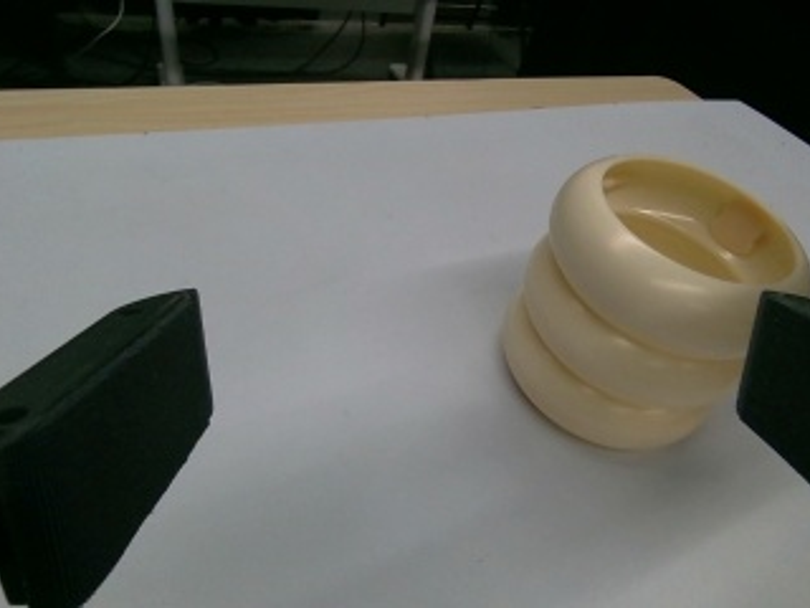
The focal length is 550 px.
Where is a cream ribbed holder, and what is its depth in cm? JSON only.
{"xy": [606, 371], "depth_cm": 21.0}
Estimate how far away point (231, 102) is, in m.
0.411
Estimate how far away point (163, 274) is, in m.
0.265
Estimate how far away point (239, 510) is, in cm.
19.7
